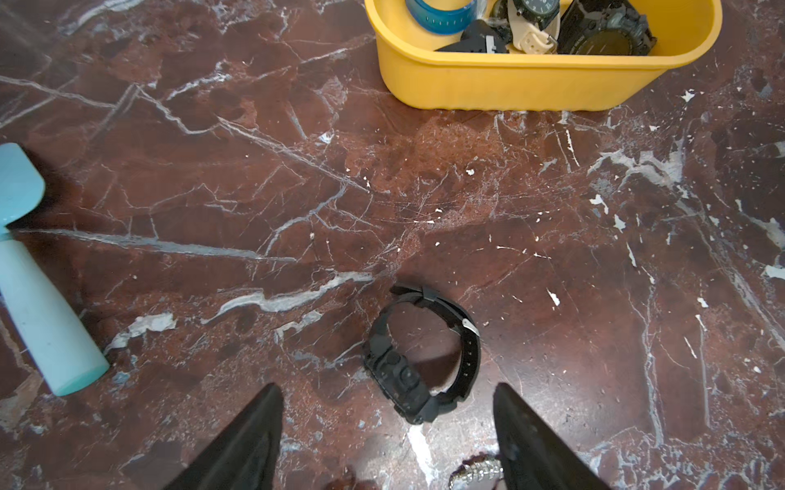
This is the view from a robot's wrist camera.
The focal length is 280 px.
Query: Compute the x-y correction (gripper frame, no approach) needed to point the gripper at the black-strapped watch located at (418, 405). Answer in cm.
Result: Move the gripper 1.5 centimeters right and 5.6 centimeters down.
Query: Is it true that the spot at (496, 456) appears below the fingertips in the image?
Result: Yes.
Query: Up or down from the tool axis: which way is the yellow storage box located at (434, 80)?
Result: To aim directly at the yellow storage box located at (434, 80), the end effector must shift, in its own frame, up.
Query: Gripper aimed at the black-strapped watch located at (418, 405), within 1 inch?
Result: No
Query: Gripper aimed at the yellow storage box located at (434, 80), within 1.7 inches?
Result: No
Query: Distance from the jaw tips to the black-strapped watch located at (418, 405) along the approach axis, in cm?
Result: Around 3.6 centimeters forward.
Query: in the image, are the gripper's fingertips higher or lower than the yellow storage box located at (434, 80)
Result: In the image, the gripper's fingertips appear lower than the yellow storage box located at (434, 80).
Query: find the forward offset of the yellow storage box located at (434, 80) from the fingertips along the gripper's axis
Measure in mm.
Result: About 161 millimeters.
